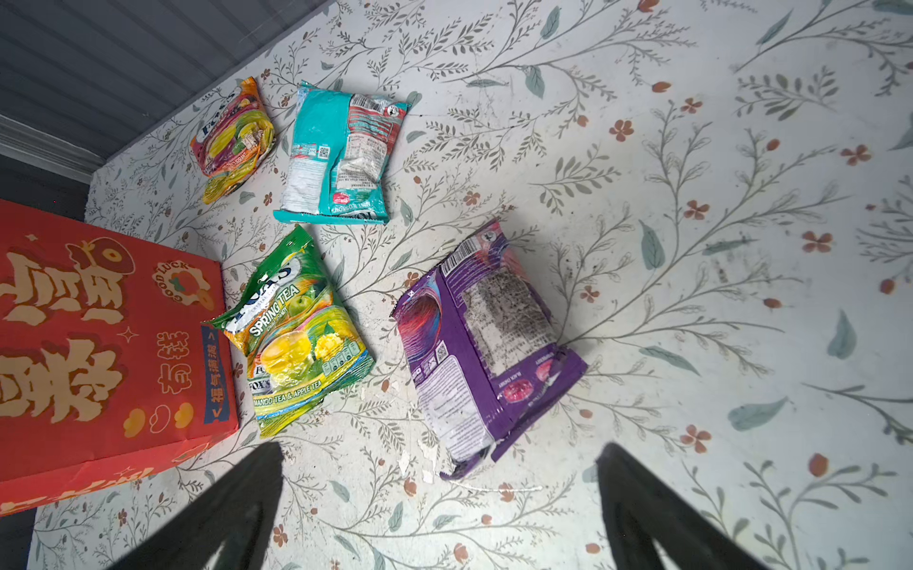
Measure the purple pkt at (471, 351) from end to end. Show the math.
Real span ≈ 13.1 cm
Edges: (424, 275), (521, 433)
Apparent span = √((521 - 424)² + (433 - 275)²) = 185 px
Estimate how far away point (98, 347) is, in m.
0.268
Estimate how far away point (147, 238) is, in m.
0.515
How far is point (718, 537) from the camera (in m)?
0.061
